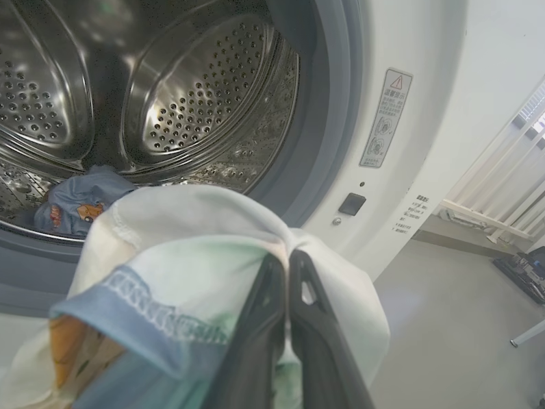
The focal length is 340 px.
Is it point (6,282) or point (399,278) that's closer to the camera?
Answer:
point (6,282)
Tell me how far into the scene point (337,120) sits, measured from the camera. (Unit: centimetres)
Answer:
25.2
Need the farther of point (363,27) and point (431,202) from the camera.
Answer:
point (431,202)
